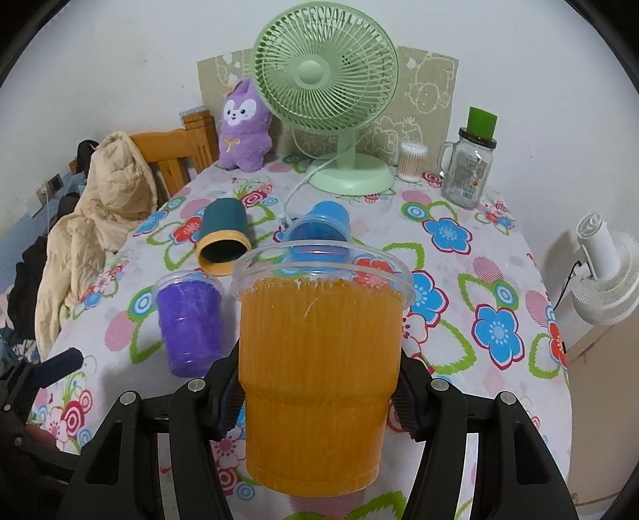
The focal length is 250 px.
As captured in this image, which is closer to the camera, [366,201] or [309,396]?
[309,396]

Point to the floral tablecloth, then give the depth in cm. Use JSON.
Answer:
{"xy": [471, 344], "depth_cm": 21.4}

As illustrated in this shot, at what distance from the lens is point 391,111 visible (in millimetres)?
417

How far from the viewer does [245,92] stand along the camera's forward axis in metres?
0.412

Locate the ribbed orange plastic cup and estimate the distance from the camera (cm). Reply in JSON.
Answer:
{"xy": [320, 384], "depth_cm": 6.6}

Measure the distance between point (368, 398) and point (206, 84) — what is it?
0.698m

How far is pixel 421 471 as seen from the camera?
0.046 meters

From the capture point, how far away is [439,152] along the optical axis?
449 millimetres

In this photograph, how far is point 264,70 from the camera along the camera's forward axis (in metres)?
0.265

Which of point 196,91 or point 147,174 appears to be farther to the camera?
point 147,174

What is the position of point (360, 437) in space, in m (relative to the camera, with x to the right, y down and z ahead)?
(0.014, 0.053, 0.066)

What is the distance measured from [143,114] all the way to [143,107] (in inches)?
0.99

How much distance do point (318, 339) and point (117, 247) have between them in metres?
0.658

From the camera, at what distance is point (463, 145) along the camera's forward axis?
0.324m

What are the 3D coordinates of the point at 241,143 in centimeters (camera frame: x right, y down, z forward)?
(-15.9, -27.2, 44.6)

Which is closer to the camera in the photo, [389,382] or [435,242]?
[389,382]

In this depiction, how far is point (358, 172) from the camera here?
424mm

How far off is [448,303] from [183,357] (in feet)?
0.887

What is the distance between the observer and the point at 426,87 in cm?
35.5
